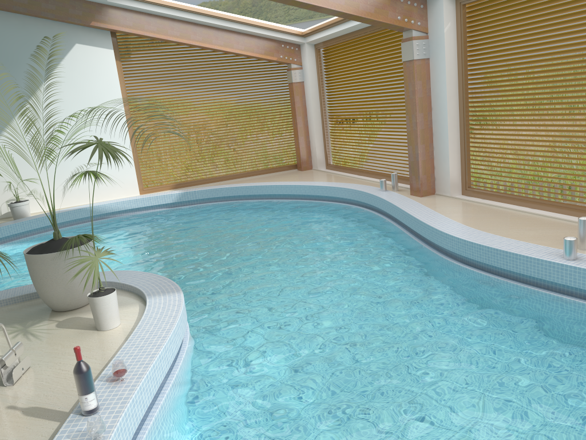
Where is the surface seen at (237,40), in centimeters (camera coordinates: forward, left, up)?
(1175, 128, 414)

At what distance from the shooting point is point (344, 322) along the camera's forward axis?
4728mm

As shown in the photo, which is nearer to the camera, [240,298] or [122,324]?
[122,324]

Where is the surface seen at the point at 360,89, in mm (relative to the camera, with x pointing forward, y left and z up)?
(11074, -1480, 2853)

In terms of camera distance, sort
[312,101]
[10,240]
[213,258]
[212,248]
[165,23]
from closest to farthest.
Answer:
[213,258] < [212,248] < [10,240] < [165,23] < [312,101]

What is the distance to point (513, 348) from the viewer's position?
13.0ft

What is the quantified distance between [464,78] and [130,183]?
7.62 meters

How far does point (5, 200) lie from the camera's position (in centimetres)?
1081

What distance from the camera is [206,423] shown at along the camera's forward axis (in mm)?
3454

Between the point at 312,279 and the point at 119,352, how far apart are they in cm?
260

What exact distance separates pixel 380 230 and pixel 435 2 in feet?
11.6

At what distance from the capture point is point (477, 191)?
790 cm

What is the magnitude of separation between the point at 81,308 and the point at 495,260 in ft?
14.1

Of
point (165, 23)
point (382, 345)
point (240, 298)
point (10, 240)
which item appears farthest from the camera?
point (165, 23)

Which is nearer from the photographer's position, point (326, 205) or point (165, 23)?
point (326, 205)

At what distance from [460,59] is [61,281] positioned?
6302 mm

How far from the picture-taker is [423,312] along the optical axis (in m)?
4.76

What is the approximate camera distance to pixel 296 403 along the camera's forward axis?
140 inches

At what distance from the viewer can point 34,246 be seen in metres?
5.22

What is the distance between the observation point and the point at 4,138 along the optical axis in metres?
10.6

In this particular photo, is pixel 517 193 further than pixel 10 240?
Yes

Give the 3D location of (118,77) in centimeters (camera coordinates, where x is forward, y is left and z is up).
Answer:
(1138, 391, 319)

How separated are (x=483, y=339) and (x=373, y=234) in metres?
3.48
